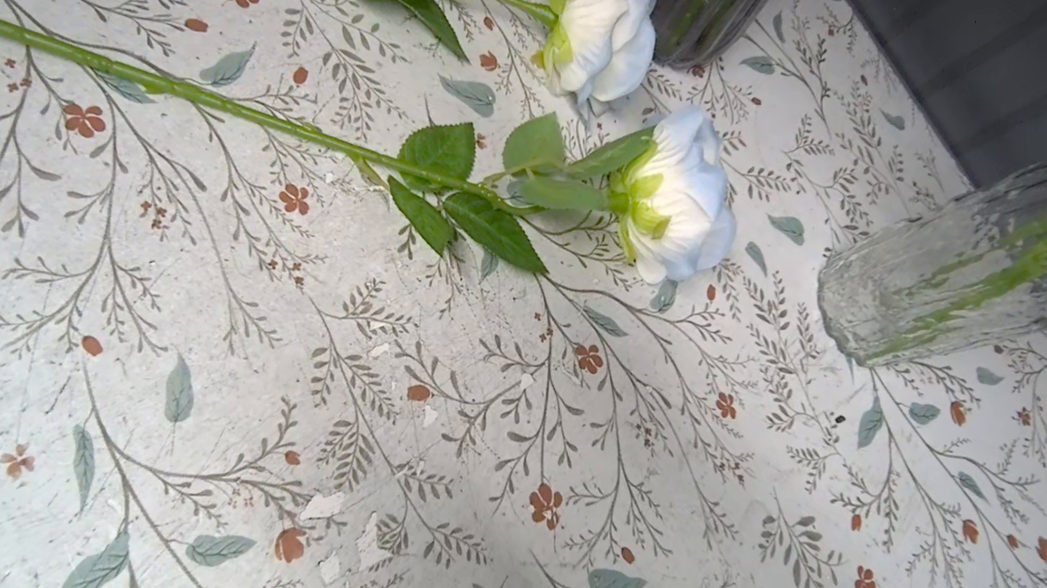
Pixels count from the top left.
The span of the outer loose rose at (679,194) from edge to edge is 51 millimetres.
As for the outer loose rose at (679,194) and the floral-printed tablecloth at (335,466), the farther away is the outer loose rose.
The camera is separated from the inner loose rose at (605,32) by 300 millimetres.
